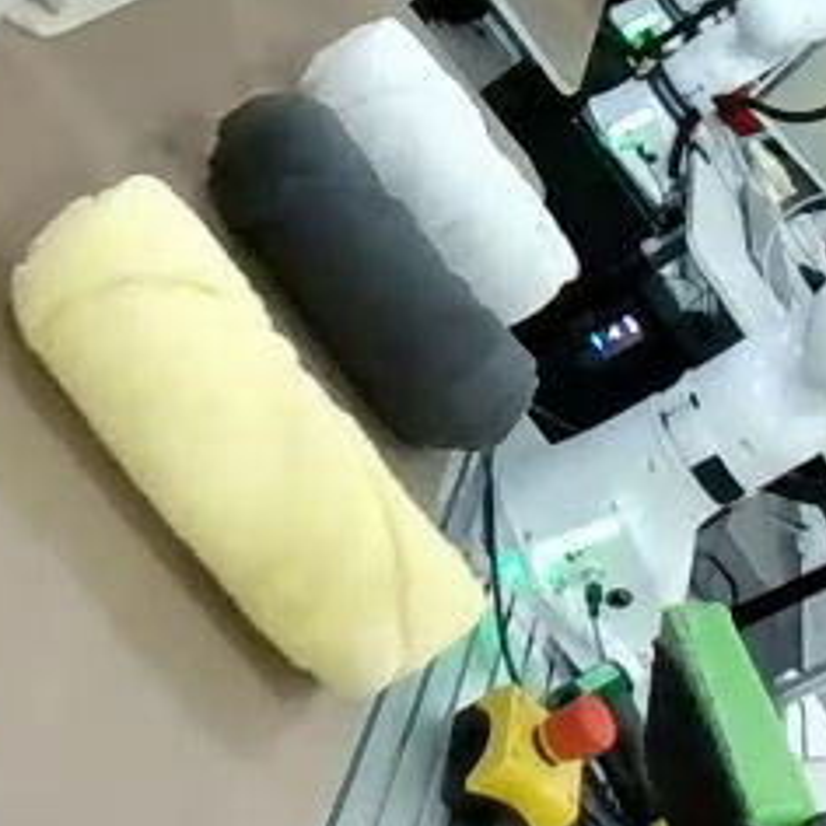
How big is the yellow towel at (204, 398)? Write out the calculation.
Physical span: about 21.2 cm
Edge pixels: (61, 213), (415, 670)
Span in pixels = sqrt((415 - 61)^2 + (670 - 213)^2) = 578 px
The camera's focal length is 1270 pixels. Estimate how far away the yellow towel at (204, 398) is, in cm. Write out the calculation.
Distance = focal length * physical span / span in pixels = 1270 * 21.2 / 578 = 46.6 cm
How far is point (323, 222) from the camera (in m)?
0.614
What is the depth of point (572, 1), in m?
2.341
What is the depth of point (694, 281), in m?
2.131
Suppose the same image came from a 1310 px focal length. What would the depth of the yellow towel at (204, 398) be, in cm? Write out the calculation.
Distance = focal length * physical span / span in pixels = 1310 * 21.2 / 578 = 48.0 cm
